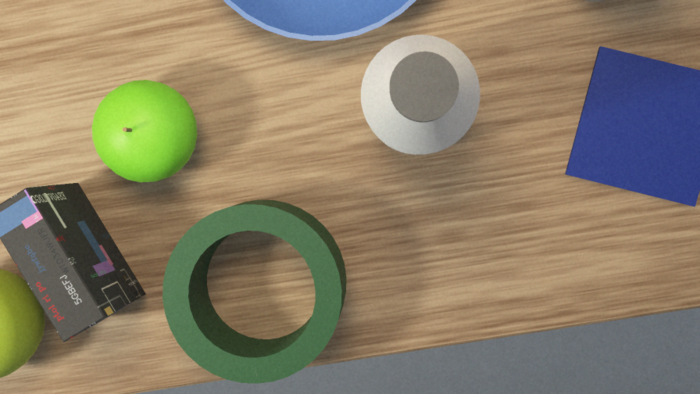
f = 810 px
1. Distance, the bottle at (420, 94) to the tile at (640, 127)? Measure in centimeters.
21.7
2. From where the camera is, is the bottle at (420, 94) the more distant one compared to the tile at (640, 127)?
no
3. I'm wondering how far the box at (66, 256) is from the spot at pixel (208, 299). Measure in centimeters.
10.4
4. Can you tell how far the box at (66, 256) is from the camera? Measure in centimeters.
45.6
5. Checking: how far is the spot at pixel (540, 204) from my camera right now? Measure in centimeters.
51.5
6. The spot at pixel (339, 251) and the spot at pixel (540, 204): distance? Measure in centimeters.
13.1
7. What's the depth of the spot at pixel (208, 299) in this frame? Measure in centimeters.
52.8
